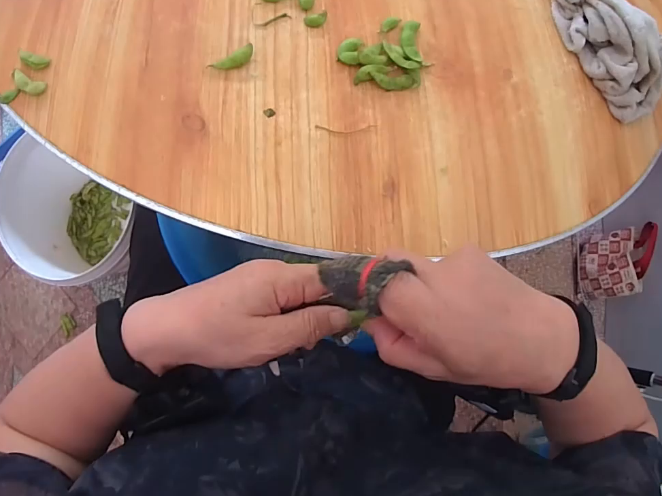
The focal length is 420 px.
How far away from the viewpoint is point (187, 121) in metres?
0.298

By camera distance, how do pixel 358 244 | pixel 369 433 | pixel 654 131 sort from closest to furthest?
pixel 369 433, pixel 358 244, pixel 654 131

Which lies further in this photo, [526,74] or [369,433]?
[526,74]

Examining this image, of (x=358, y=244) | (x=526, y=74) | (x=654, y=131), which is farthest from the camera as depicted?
(x=654, y=131)

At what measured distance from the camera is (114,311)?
0.764 ft

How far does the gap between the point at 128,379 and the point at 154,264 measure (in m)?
0.313

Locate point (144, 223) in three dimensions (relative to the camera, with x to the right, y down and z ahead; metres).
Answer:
(-0.247, -0.030, 0.517)

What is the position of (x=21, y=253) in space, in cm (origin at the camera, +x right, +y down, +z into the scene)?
(-57.3, 2.1, 62.1)

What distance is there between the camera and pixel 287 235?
1.015 feet

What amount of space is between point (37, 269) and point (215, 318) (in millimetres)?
627

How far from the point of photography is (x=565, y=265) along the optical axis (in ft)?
4.026

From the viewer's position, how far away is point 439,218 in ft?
1.106

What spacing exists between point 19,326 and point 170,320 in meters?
1.047

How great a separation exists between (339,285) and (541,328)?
0.399 feet

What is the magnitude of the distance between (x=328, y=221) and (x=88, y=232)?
2.855 feet

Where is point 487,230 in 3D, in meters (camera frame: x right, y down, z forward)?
(0.137, -0.014, 0.345)

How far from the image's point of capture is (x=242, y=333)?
0.228 m

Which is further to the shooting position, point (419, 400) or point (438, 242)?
point (419, 400)

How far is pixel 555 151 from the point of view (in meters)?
0.370

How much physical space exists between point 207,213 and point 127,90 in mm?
124

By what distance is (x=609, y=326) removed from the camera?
1.237m

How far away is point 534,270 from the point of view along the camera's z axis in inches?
46.77
